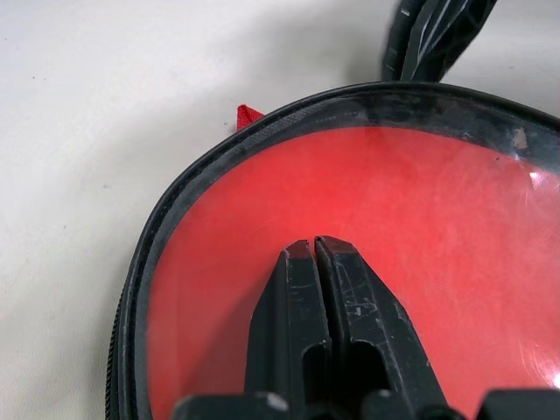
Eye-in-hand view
1. What distance separates the spot at pixel (x=303, y=239) from the camera?
11.1 centimeters or so.
2. What distance separates the spot at pixel (x=256, y=193) from the camera?
11.9 centimeters or so.
3. What distance separates the spot at pixel (x=236, y=292) from the camera?
9.9 centimeters or so.
4. What distance separates the spot at pixel (x=528, y=303) from the camera?
10.0 centimeters or so.
5. What distance separates the spot at pixel (x=247, y=248) from the camera?
10.7 centimeters or so.
6. What distance separates the spot at pixel (x=487, y=153) from the camera?
13.0 centimeters or so.
